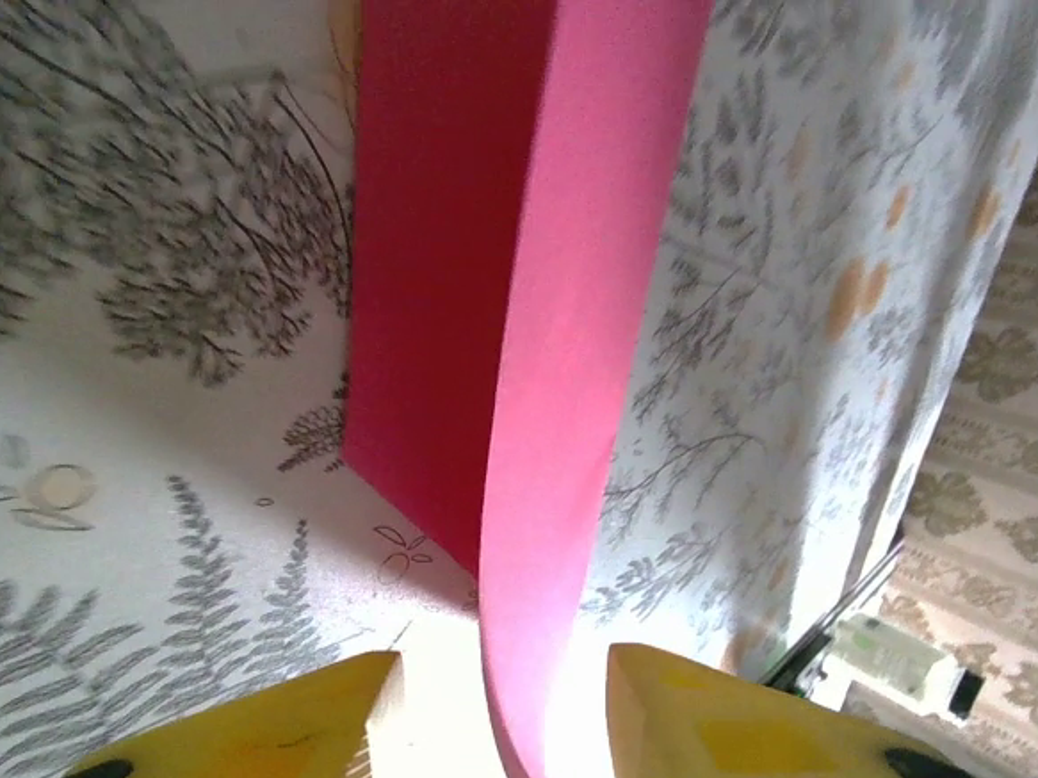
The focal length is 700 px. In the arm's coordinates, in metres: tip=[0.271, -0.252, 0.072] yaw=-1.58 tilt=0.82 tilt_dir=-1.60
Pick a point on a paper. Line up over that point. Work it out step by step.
Paper: pixel (520, 129)
Where the gripper would land: (280, 521)
Offset right in the image ≈ 0.035 m
Offset up in the image ≈ 0.066 m
Image right, in the arm's axes = (cos(yaw), sin(yaw)) = (cos(-1.58), sin(-1.58)) = (-0.009, -1.000)
Image up, in the arm's axes = (-sin(yaw), cos(yaw)) = (1.000, -0.009)
Move = offset right * image right + offset up * image up = 0.035 * (-0.009, -1.000) + 0.066 * (1.000, -0.009) = (0.066, -0.036) m
Goal = tip + move = (0.271, -0.252) + (0.066, -0.036) = (0.337, -0.288) m
Length of the move = sqrt(0.066^2 + (-0.036)^2) = 0.075 m
Already lined up (within 0.02 m)? 0.075 >= 0.02, so no
